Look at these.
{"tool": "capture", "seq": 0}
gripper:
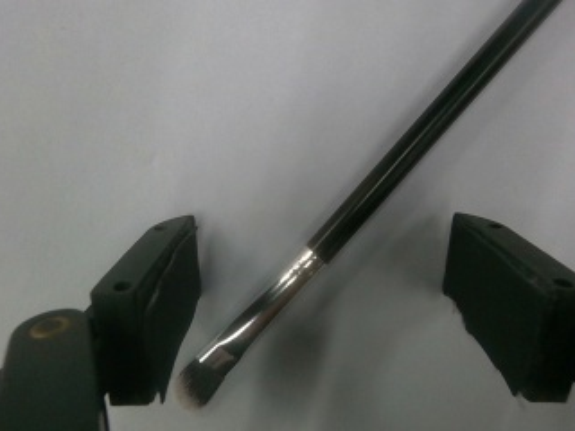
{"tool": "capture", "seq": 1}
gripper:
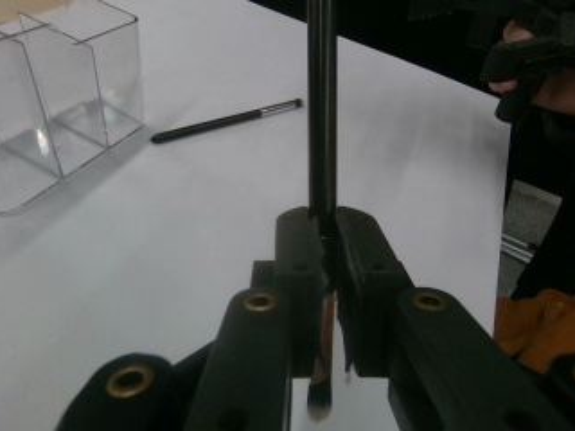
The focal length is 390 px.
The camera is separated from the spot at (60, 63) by 8 inches.
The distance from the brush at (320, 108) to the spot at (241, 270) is 7 inches.
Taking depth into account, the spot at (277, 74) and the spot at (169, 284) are 11 inches apart.
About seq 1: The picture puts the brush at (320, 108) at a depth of 3 inches.
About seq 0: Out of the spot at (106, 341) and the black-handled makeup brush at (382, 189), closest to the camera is the spot at (106, 341).
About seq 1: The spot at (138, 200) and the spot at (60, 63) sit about 4 inches from each other.
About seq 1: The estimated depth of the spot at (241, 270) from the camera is 10 inches.
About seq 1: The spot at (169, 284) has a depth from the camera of 9 inches.
